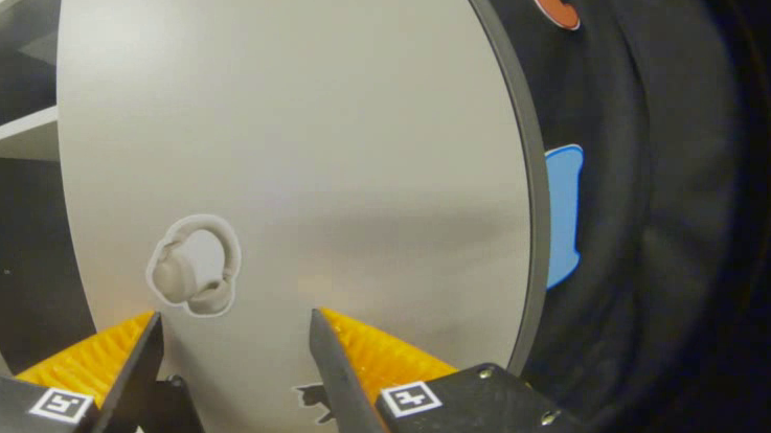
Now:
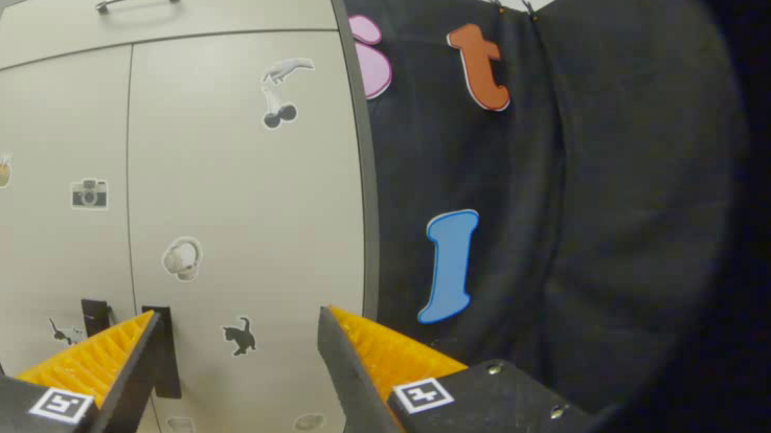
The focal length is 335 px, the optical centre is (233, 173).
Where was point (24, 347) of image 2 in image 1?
hidden
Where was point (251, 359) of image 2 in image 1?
hidden
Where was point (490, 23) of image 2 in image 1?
out of view
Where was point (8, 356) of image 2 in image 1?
hidden
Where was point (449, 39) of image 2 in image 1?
out of view
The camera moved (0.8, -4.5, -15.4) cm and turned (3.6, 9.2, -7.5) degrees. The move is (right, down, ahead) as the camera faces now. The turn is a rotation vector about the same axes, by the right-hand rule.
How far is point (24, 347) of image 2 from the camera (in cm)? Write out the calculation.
In image 1: hidden, so can't triangulate
Depth ≈ 30.8 cm
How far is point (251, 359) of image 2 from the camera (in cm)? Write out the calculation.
In image 1: hidden, so can't triangulate
Depth ≈ 30.0 cm
